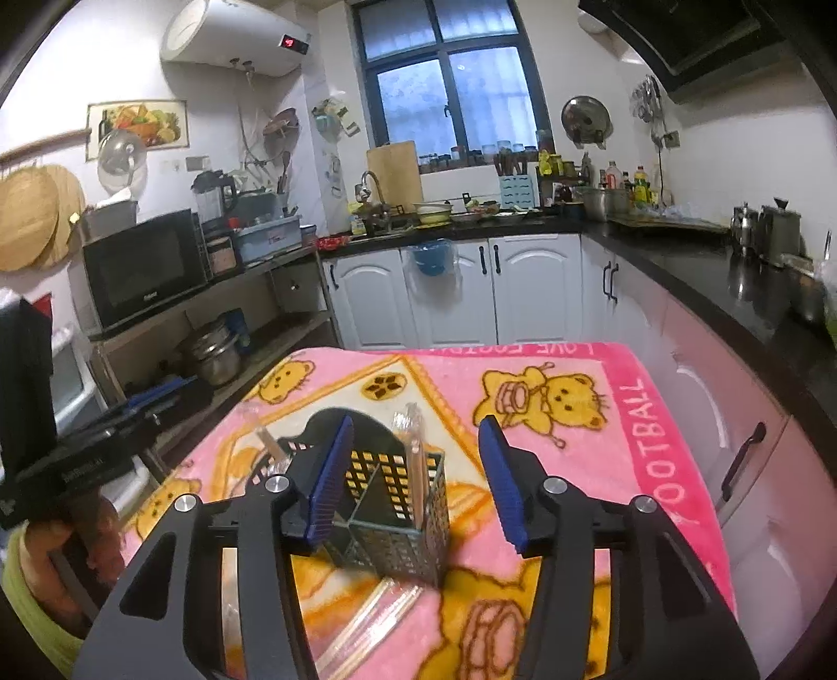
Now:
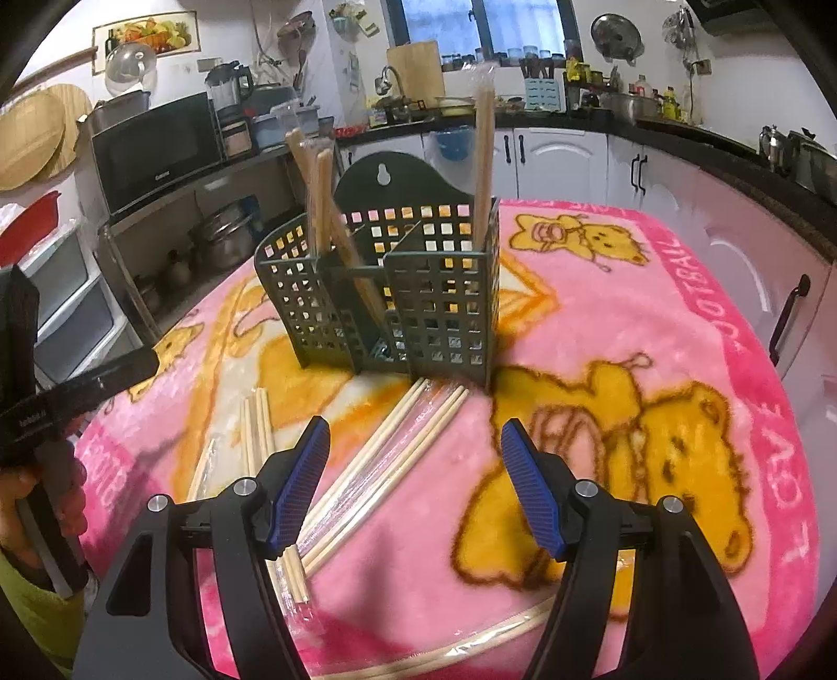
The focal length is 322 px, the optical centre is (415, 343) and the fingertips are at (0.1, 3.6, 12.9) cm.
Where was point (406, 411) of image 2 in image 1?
[375, 604]
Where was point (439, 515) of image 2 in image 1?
[399, 675]
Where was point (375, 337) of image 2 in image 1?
[346, 541]
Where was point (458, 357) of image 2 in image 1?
[412, 570]
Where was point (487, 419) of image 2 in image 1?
[436, 610]
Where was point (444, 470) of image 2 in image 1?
[404, 646]
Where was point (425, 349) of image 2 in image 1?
[386, 564]
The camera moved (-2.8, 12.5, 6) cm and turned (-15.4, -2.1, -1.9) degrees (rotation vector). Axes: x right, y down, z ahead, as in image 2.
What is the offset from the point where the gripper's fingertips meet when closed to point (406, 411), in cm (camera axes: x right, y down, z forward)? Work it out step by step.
Match in image 1: (375, 604)
Lens distortion: too large to triangulate
Estimated depth ≈ 22.2 cm
Right of the camera = (x − centre x) × depth ÷ focal length = (406 − 415) × 22.2 ÷ 322 = -0.6 cm
Down from the camera = (y − centre y) × depth ÷ focal length = (411 − 343) × 22.2 ÷ 322 = 4.7 cm
Offset = (right, down, depth) − fingertips = (-0.6, 4.7, 22.2) − (0.1, 3.6, 12.9) = (-0.7, 1.1, 9.3) cm
Would the fingertips close on that exact spot? no
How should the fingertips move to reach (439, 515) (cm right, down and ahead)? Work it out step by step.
Match in image 1: (399, 675)
Lens distortion: too large to triangulate
Estimated depth ≈ 16.4 cm
Right of the camera ≈ 1.3 cm
Down from the camera ≈ 9.8 cm
Offset = (right, down, depth) − fingertips = (1.3, 9.8, 16.4) − (0.1, 3.6, 12.9) = (1.2, 6.2, 3.5) cm
Would the fingertips close on that exact spot? no
